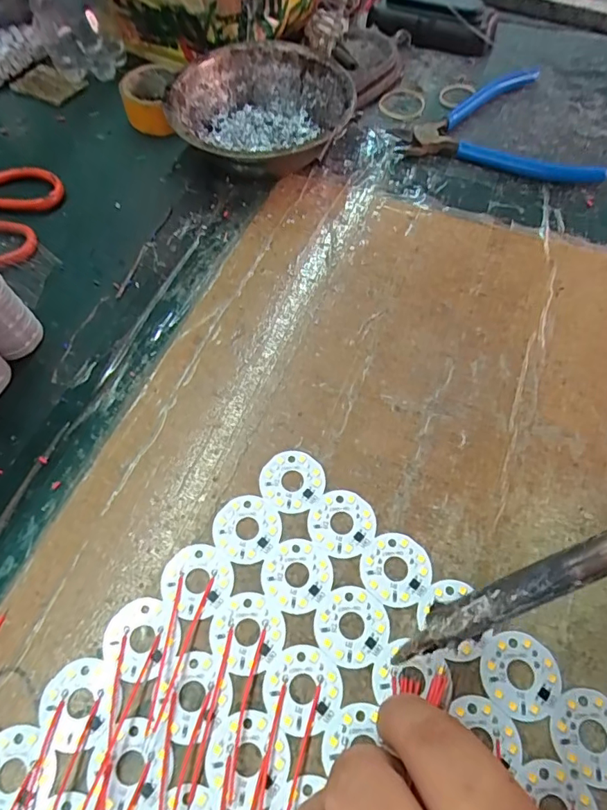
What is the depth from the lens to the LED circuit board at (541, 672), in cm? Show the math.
Edges: (521, 632), (522, 722)
True span across the view ≈ 3.6 cm
Apparent span = sqrt((522 - 521)^2 + (722 - 632)^2) = 90 px
Focal length ≈ 500 px
Depth = focal length * true span / apparent span = 500 * 3.6 / 90 = 20.0 cm
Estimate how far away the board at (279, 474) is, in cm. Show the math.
Edges: (258, 482), (326, 482)
True span across the view ≈ 3.2 cm
Apparent span = 326 - 258 = 68 px
Depth = focal length * true span / apparent span = 500 * 3.2 / 68 = 23.5 cm
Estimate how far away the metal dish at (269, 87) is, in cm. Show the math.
Edges: (164, 106), (356, 106)
True span across the view ≈ 13.5 cm
Apparent span = 356 - 164 = 192 px
Depth = focal length * true span / apparent span = 500 * 13.5 / 192 = 35.2 cm
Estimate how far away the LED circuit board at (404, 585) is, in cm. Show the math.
Edges: (394, 533), (394, 608)
True span across the view ≈ 3.3 cm
Apparent span = 608 - 533 = 75 px
Depth = focal length * true span / apparent span = 500 * 3.3 / 75 = 22.0 cm
